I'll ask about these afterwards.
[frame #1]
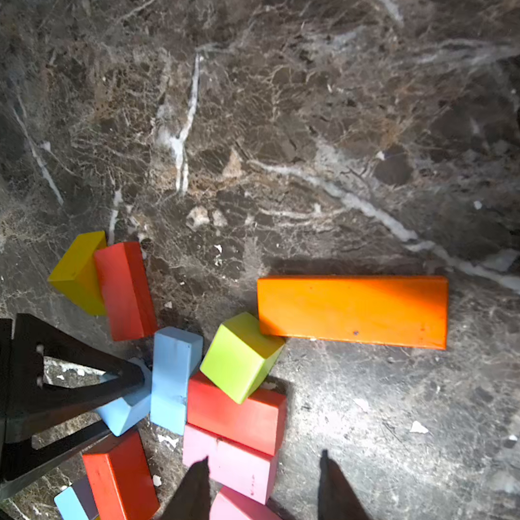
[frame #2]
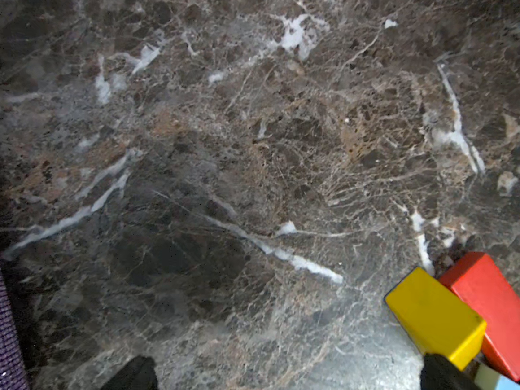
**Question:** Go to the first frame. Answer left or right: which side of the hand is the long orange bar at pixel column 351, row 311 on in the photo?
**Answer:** right

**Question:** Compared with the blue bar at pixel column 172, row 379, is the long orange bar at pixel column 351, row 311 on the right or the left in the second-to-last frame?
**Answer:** right

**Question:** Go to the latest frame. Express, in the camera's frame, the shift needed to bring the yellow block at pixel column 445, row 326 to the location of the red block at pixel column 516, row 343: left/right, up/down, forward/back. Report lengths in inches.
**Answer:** 1.8in to the right, 0.5in down, 0.4in forward

